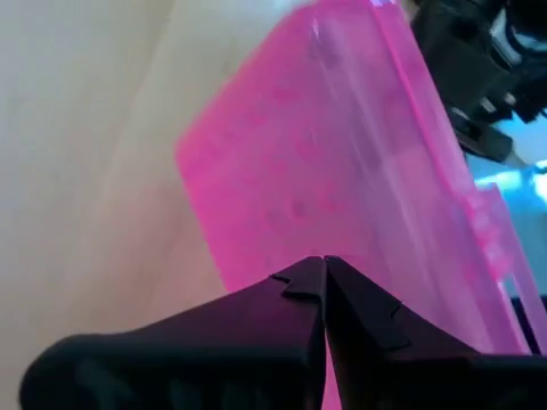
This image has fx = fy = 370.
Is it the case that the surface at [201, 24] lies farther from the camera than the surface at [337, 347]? Yes
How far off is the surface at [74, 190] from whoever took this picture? 18.6 centimeters
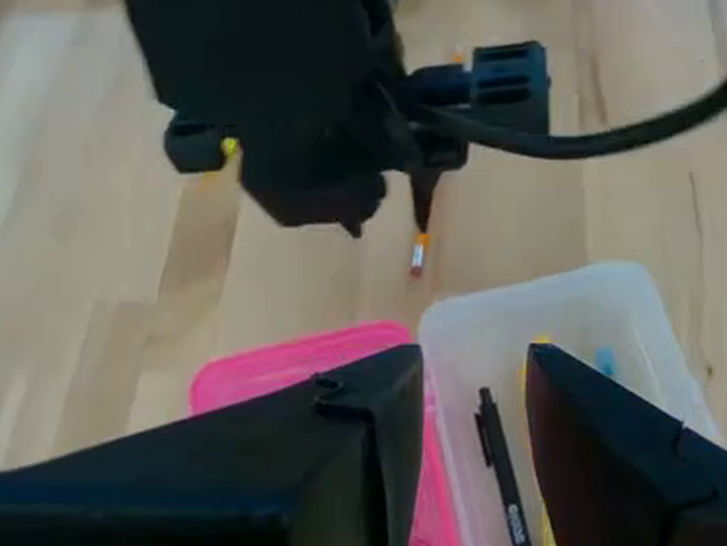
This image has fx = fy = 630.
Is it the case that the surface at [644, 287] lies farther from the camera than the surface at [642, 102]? No
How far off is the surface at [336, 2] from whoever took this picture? 17.2 centimeters
